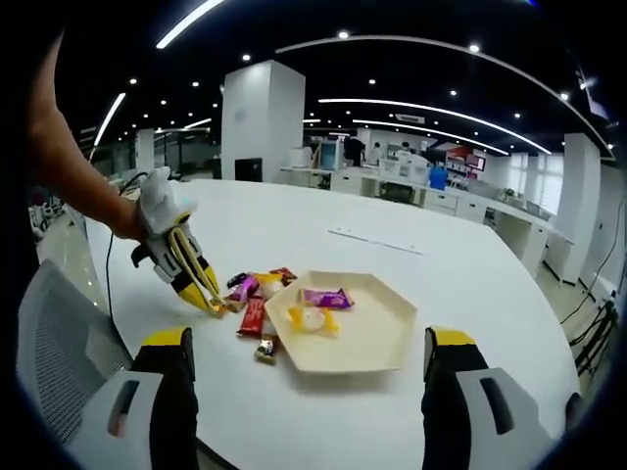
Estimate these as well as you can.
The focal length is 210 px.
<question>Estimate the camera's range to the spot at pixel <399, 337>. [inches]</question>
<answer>approx. 9.8 inches</answer>
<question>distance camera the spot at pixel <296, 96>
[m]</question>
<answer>approx. 2.962 meters</answer>
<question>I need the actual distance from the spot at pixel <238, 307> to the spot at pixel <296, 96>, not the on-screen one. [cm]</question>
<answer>approx. 370.5 centimeters</answer>
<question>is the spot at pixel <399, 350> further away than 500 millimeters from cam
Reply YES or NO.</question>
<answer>NO</answer>
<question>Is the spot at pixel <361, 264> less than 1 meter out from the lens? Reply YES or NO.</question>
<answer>YES</answer>
